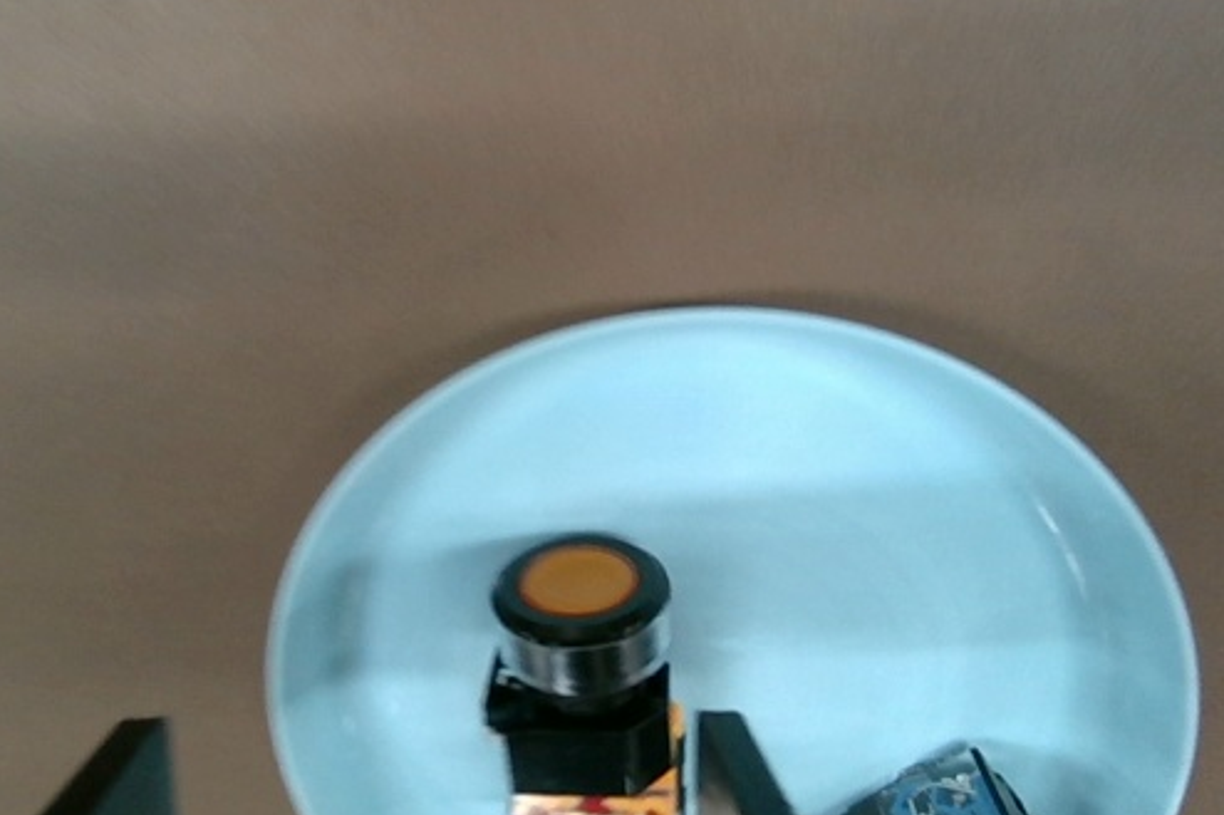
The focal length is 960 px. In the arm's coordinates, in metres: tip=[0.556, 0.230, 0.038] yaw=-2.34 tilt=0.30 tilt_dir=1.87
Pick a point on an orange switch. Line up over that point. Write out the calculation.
Orange switch: at (583, 729)
Spot straight below the gripper: (482, 592)
Gap right in the image: about 0.024 m
Gap up in the image: about -0.010 m
Image right, in the arm's axes = (cos(yaw), sin(yaw)) = (cos(-2.34), sin(-2.34)) = (-0.696, -0.718)
Image up, in the arm's axes = (-sin(yaw), cos(yaw)) = (0.718, -0.696)
Move = gap right * image right + gap up * image up = 0.024 * (-0.696, -0.718) + (-0.010) * (0.718, -0.696) = (-0.024, -0.010) m
Goal = tip + move = (0.556, 0.230) + (-0.024, -0.010) = (0.532, 0.220) m
Length of the move = sqrt((-0.024)^2 + (-0.010)^2) = 0.026 m
Lined up to begin with (within 0.02 m)? 0.026 >= 0.02, so no
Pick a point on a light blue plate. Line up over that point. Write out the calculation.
Light blue plate: at (811, 496)
Spot straight below the gripper: (482, 592)
Gap right in the image: about 0.068 m
Gap up in the image: about 0.026 m
Image right, in the arm's axes = (cos(yaw), sin(yaw)) = (cos(-2.34), sin(-2.34)) = (-0.696, -0.718)
Image up, in the arm's axes = (-sin(yaw), cos(yaw)) = (0.718, -0.696)
Move = gap right * image right + gap up * image up = 0.068 * (-0.696, -0.718) + 0.026 * (0.718, -0.696) = (-0.029, -0.067) m
Goal = tip + move = (0.556, 0.230) + (-0.029, -0.067) = (0.527, 0.163) m
Length of the move = sqrt((-0.029)^2 + (-0.067)^2) = 0.073 m
Lined up to begin with (within 0.02 m)? 0.073 >= 0.02, so no
